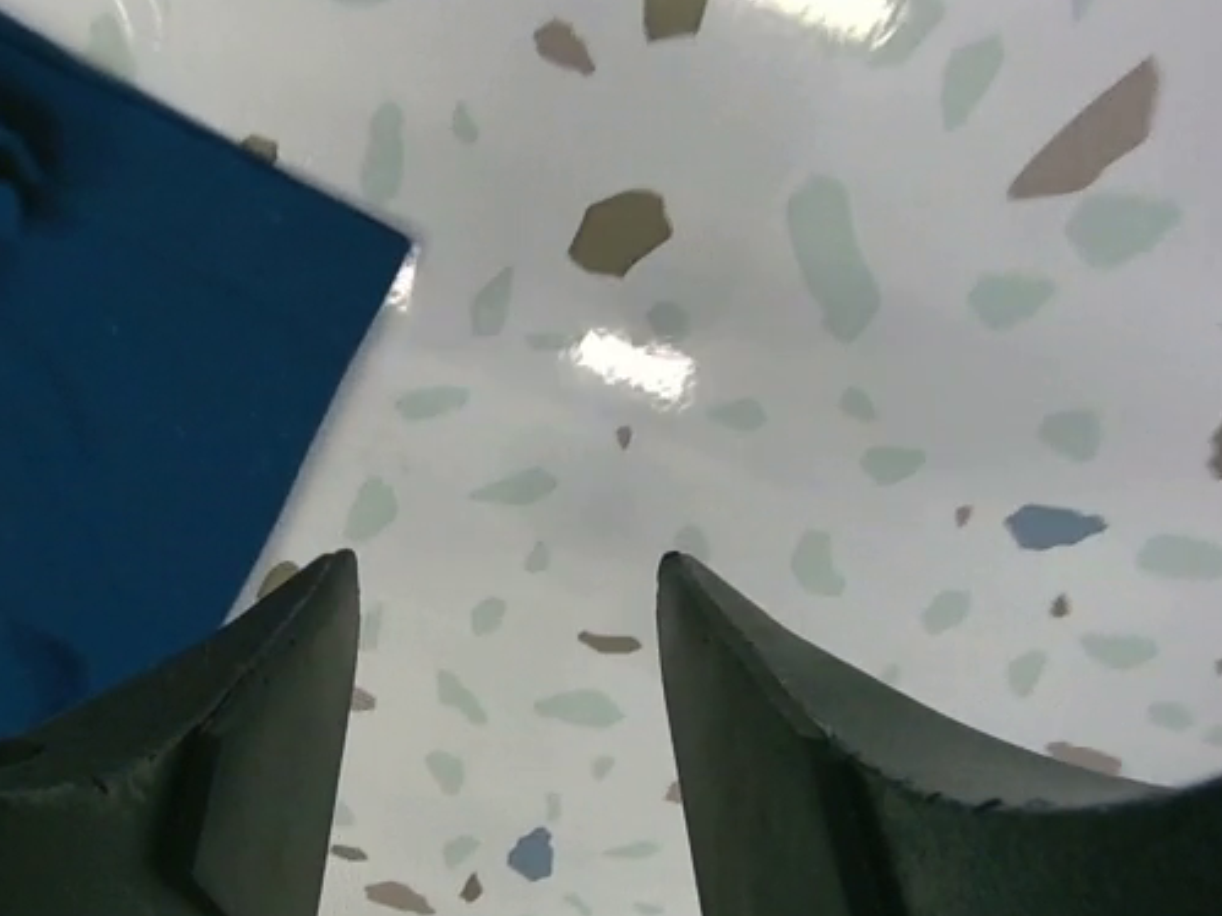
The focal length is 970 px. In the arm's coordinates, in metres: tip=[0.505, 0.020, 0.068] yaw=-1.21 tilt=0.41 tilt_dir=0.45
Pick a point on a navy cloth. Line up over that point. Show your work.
Navy cloth: pixel (35, 331)
Where the gripper would land: (517, 430)
Gap right in the image ≈ -0.096 m
Gap up in the image ≈ 0.019 m
Image right, in the arm's axes = (cos(yaw), sin(yaw)) = (cos(-1.21), sin(-1.21)) = (0.353, -0.936)
Image up, in the arm's axes = (-sin(yaw), cos(yaw)) = (0.936, 0.353)
Move = gap right × image right + gap up × image up = -0.096 × (0.353, -0.936) + 0.019 × (0.936, 0.353) = (-0.016, 0.097) m
Goal = tip + move = (0.505, 0.020) + (-0.016, 0.097) = (0.489, 0.117) m
Distance to move = √((-0.016)² + 0.097²) = 0.098 m
Lined up before the move (within 0.02 m)? 0.098 ≥ 0.02, so no
